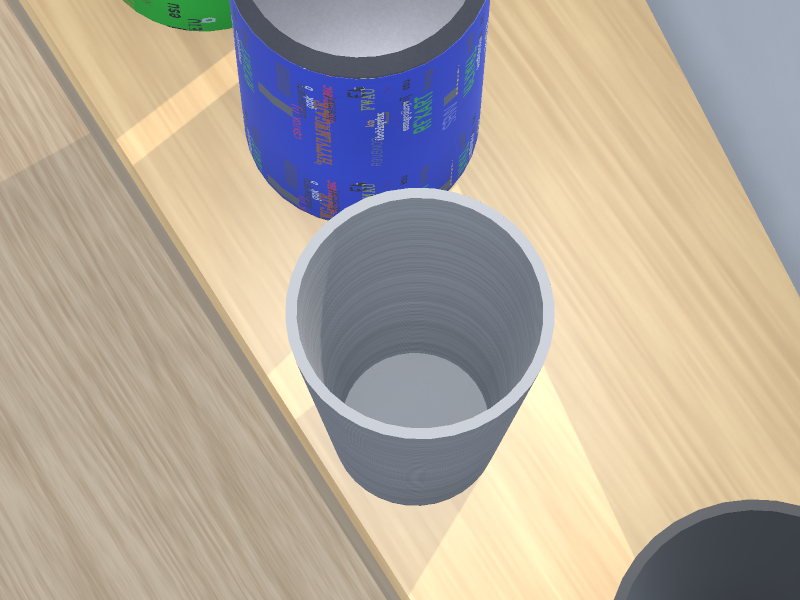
> camera to point x=765, y=416 distance pls
The camera is 746 mm from point x=765, y=416.
> Judging from the image, how far is the cup located at x=418, y=337 from point x=111, y=439?
1024 mm or so.
> Which is closest to the camera between point x=111, y=439 and the cup located at x=418, y=337?
Looks like the cup located at x=418, y=337.
